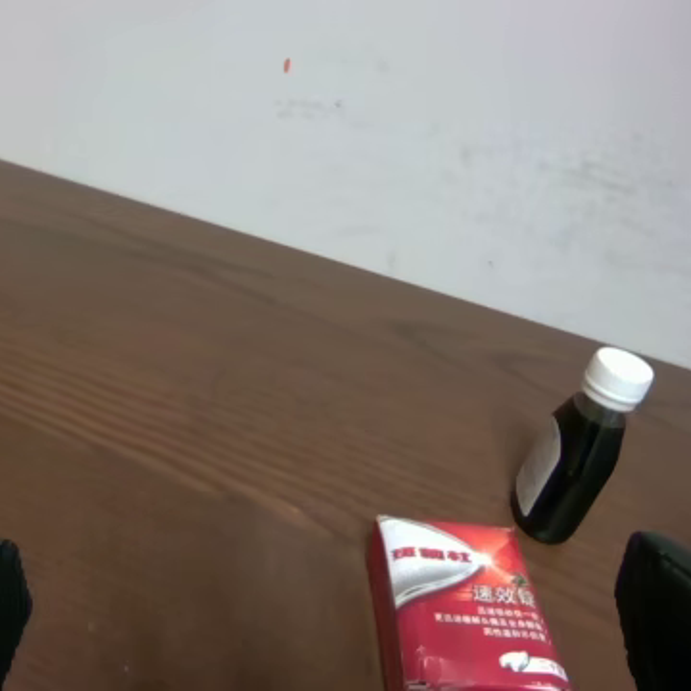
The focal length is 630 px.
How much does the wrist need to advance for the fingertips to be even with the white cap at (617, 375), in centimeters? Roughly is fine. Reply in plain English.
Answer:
The gripper's remaining advance to be level with the white cap at (617, 375) is 20 cm.
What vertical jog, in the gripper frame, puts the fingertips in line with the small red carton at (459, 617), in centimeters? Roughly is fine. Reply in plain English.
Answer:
The TCP, moving up or down in the gripper's own frame to center on the small red carton at (459, 617), needs to go 14 cm down.
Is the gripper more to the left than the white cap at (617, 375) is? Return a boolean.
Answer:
true
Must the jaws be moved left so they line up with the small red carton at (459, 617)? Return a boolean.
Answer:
false
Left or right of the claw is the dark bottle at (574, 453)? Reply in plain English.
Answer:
Relative to the end effector, the dark bottle at (574, 453) falls on the right.
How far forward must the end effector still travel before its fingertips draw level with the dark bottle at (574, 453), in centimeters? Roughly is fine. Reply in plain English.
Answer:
In the pointing direction, the distance still to close between the jaws and the dark bottle at (574, 453) is 20 cm.
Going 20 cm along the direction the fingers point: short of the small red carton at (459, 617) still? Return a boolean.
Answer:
false
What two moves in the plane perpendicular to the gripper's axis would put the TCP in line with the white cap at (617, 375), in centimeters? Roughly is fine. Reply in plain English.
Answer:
The in-plane displacement from the gripper axis to the white cap at (617, 375) amounts to 15 cm right and 8 cm down.
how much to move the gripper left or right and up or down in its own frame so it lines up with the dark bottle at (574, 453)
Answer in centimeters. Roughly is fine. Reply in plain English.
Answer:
The in-plane displacement from the gripper axis to the dark bottle at (574, 453) amounts to 14 cm right and 12 cm down.
